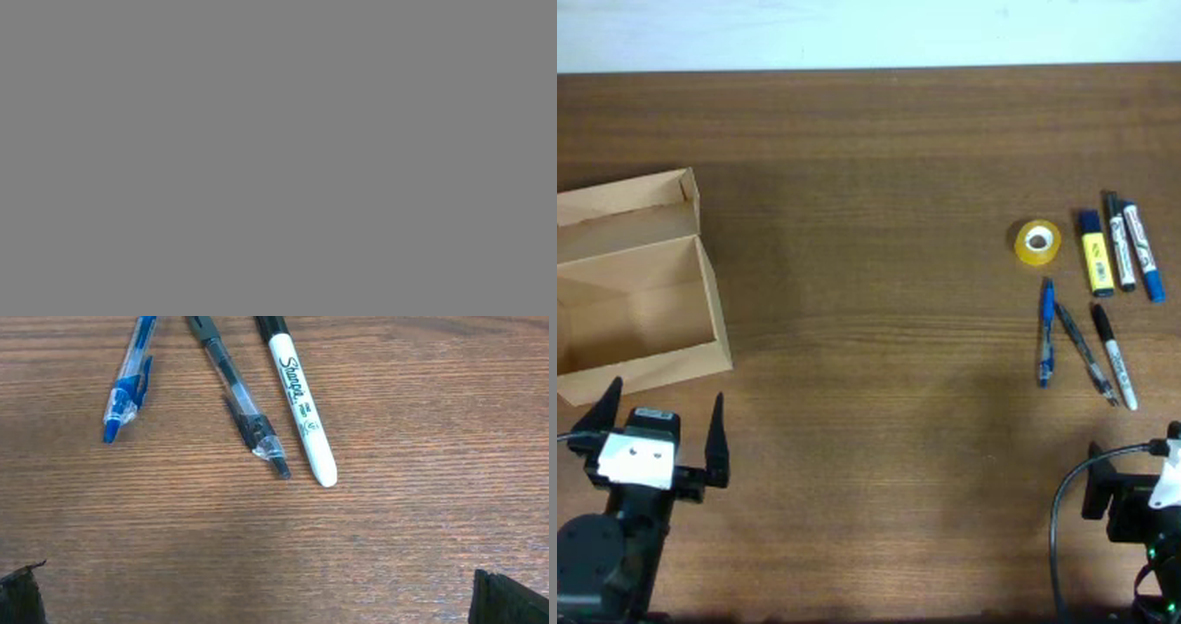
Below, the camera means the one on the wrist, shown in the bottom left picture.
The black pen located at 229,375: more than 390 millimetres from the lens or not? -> No
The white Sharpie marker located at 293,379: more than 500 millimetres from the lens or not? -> No
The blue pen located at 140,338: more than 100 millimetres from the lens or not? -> Yes
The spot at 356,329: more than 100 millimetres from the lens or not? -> Yes
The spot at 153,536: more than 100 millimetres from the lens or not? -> Yes
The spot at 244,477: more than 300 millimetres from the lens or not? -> No
